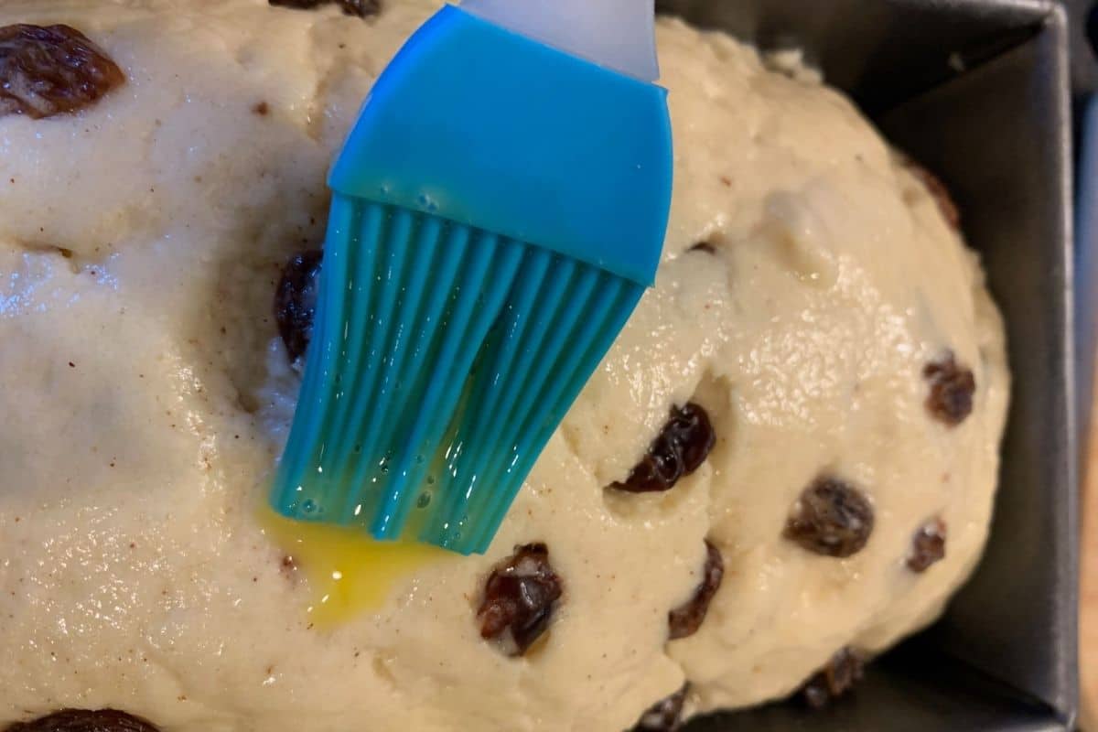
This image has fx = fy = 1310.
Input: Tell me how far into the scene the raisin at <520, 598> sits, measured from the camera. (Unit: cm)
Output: 14.5
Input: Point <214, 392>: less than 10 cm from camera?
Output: no
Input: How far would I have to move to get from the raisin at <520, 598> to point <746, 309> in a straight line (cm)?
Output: 4.3
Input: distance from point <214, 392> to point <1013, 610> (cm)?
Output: 11.9
